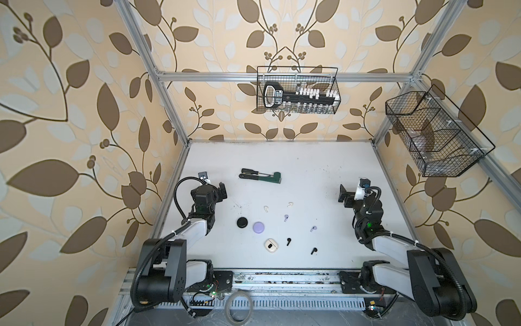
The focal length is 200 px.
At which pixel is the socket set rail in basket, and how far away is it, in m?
(303, 99), 0.846 m
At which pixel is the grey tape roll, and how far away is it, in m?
(243, 294), 0.690 m
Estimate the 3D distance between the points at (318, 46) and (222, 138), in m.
0.735
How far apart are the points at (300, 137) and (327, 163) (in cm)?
24.0
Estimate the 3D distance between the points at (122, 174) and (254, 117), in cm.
66.8
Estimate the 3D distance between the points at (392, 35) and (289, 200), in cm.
82.8
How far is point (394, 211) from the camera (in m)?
0.943
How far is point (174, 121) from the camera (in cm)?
113.6
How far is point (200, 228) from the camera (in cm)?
60.8
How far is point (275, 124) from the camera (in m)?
1.167
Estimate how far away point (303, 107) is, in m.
0.886
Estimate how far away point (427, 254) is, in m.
0.458
